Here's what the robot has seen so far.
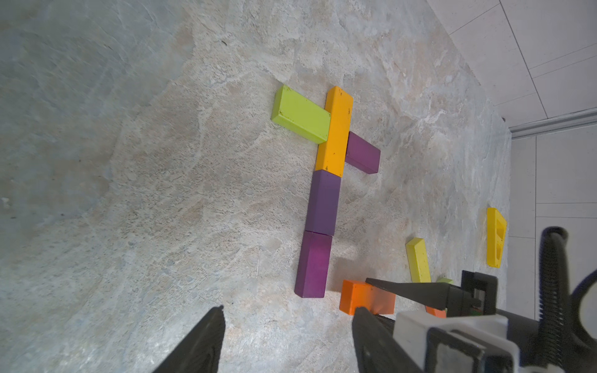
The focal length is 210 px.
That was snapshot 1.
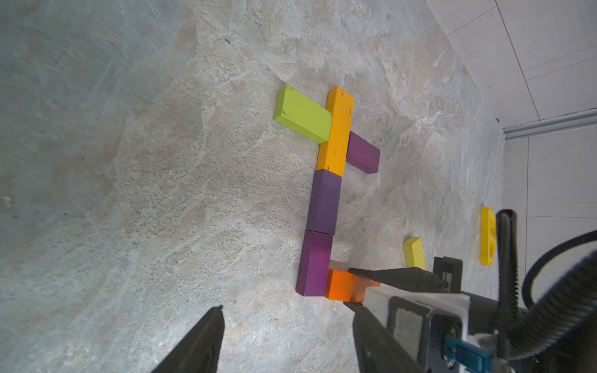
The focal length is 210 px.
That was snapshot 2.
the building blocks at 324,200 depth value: 214 millimetres
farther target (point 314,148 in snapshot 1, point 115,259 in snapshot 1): point 314,148 in snapshot 1
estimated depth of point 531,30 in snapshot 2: 421 millimetres
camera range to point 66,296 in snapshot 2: 118 millimetres
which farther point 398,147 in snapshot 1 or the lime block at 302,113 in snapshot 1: point 398,147 in snapshot 1
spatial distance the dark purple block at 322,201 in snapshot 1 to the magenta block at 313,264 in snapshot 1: 58 millimetres
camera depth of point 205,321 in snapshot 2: 82 millimetres
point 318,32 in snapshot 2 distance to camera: 231 millimetres
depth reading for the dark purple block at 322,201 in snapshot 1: 211 millimetres
